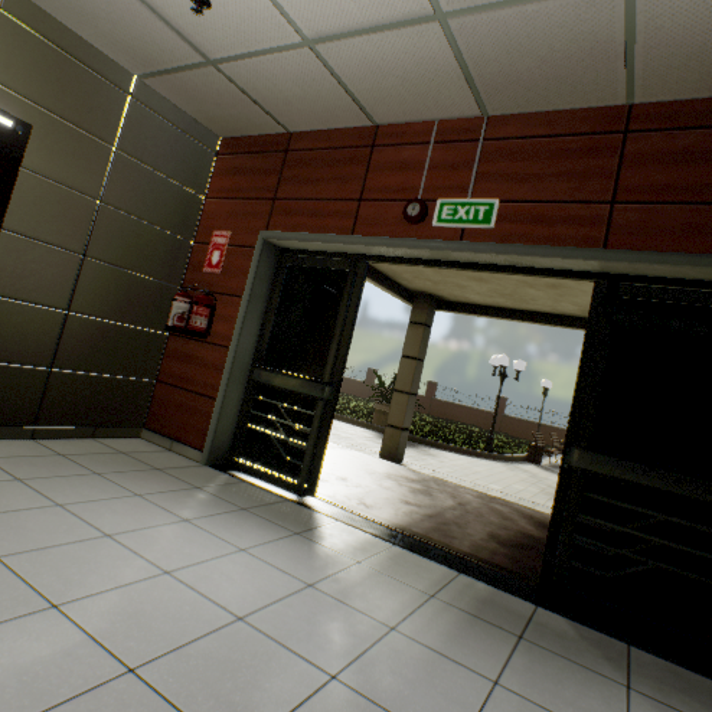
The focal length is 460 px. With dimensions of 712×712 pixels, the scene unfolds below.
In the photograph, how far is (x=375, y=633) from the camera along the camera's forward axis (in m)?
2.17

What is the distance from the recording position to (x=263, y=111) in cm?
424

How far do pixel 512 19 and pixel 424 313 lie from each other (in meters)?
7.53

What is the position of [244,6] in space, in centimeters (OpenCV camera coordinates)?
(-72, -228, 296)

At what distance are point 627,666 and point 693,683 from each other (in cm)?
33

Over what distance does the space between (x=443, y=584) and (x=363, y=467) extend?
293 cm

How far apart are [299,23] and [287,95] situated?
0.91 metres

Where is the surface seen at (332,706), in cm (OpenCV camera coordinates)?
(-7, 121, 166)

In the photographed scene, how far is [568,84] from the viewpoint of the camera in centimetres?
286

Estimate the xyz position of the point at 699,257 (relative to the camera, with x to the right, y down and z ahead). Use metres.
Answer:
(2.05, -0.59, 2.57)

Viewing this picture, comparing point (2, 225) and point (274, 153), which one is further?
point (274, 153)

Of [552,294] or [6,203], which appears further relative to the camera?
[552,294]

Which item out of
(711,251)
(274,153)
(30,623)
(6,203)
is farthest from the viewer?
(274,153)

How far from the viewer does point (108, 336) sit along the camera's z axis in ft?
14.7

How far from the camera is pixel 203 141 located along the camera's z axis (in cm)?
490

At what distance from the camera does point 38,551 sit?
2326 millimetres

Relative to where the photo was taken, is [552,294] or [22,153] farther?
[552,294]

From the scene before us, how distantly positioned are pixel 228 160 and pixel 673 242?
425cm

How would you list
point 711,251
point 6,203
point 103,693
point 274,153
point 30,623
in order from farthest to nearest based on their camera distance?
point 274,153
point 6,203
point 711,251
point 30,623
point 103,693

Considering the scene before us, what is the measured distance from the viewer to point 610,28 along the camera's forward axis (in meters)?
2.36

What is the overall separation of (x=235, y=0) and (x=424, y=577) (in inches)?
151

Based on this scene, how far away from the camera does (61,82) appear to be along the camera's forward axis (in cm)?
377

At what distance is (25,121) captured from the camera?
11.8 ft
